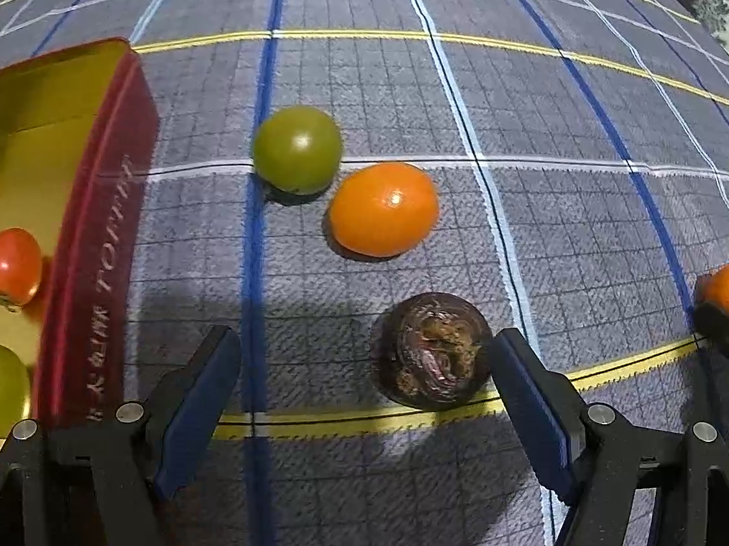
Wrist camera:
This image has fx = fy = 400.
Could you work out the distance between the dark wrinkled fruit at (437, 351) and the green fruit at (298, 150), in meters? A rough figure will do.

about 0.08 meters

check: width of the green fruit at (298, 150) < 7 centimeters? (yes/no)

yes

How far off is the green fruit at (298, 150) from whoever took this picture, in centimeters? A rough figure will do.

about 14 centimeters

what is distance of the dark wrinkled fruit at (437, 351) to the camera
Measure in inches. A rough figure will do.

about 5 inches

